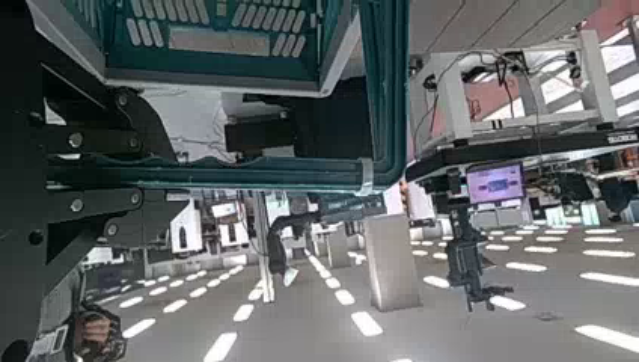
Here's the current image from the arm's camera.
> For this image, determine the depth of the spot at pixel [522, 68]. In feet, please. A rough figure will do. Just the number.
6
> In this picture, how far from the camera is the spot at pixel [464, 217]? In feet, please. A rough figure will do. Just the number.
7
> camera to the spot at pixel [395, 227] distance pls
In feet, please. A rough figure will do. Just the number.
19
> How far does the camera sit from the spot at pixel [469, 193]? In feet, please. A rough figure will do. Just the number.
6
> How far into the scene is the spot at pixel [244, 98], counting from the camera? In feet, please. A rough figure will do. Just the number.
8
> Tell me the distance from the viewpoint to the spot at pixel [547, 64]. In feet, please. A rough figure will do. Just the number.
7
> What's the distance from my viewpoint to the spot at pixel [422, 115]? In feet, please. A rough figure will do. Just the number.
7
